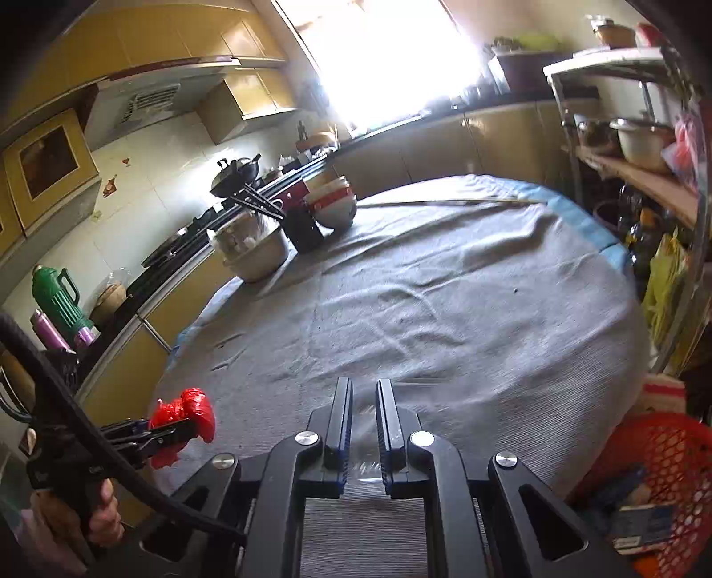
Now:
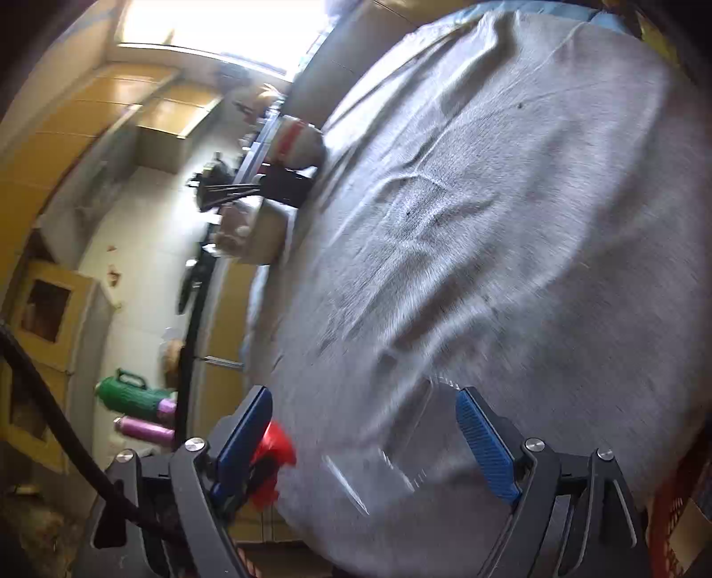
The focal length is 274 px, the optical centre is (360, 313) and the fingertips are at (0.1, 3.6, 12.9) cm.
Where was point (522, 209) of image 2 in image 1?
[480, 357]
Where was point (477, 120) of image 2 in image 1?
[483, 284]
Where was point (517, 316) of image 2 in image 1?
[448, 414]
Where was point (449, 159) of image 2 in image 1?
[449, 300]
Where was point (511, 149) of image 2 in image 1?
[493, 316]
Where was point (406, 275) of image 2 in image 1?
[381, 361]
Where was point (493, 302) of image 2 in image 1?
[437, 402]
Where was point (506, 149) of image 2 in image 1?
[490, 314]
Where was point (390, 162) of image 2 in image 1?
[405, 274]
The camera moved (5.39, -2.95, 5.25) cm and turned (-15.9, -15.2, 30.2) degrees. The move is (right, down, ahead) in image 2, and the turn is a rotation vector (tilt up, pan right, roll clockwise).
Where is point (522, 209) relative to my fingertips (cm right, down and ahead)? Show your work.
Match in image 1: (480, 357)
Lens distortion: too large to triangulate
Estimated depth ≈ 11.9 cm
Right of the camera ≈ 8.6 cm
Down from the camera ≈ -5.5 cm
From the fingertips = (right, down, depth) − fingertips = (8.6, -5.5, 11.9) − (0.1, 3.6, 12.9) = (8.5, -9.1, -1.0) cm
Is that point where the fingertips would close? no
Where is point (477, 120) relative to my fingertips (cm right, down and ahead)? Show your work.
Match in image 1: (483, 284)
Lens distortion: too large to triangulate
Estimated depth ≈ 15.6 cm
Right of the camera ≈ 8.9 cm
Down from the camera ≈ -14.7 cm
From the fingertips = (right, down, depth) − fingertips = (8.9, -14.7, 15.6) − (0.1, 3.6, 12.9) = (8.8, -18.3, 2.7) cm
Is that point where the fingertips would close? no
